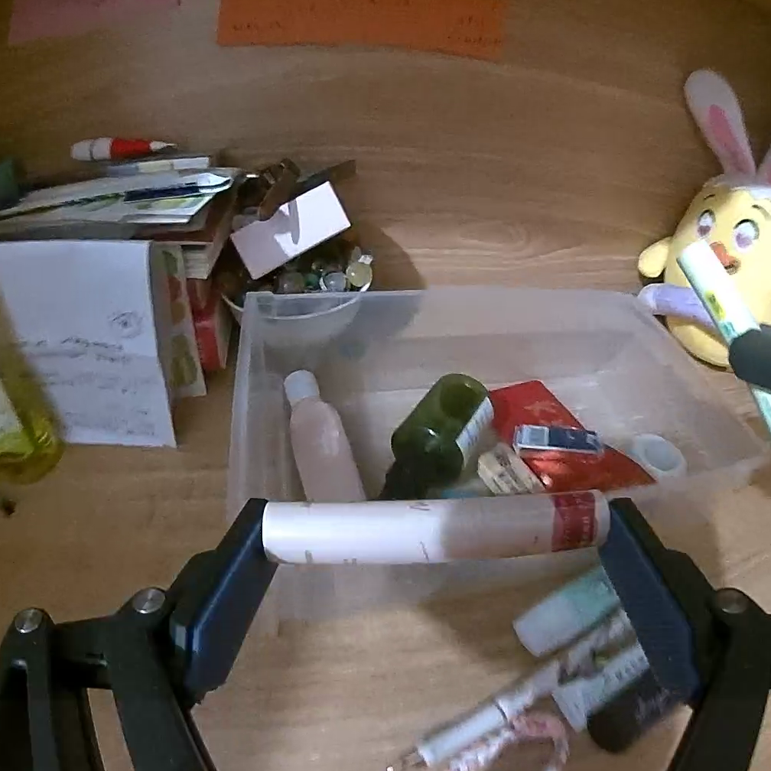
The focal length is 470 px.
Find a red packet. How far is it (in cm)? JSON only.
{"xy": [582, 473], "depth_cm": 24.9}
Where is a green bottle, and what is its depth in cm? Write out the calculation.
Pixel: (437, 425)
Opposite edges: (402, 420), (468, 468)
Apparent size = √((468 - 402)² + (468 - 420)²) = 82 px
Physical size ≈ 4.2 cm
Depth = focal length · physical size / apparent size = 470 · 4.2 / 82 = 24.1 cm
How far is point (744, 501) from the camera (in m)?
0.28
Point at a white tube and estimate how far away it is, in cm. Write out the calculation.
Pixel: (433, 528)
Opposite edges: (434, 499), (437, 563)
Apparent size = √((437 - 434)² + (563 - 499)²) = 64 px
Physical size ≈ 1.5 cm
Depth = focal length · physical size / apparent size = 470 · 1.5 / 64 = 11.0 cm
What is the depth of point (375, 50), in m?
0.27
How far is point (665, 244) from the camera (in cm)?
42.9
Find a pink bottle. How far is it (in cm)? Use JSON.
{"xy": [323, 444], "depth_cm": 25.1}
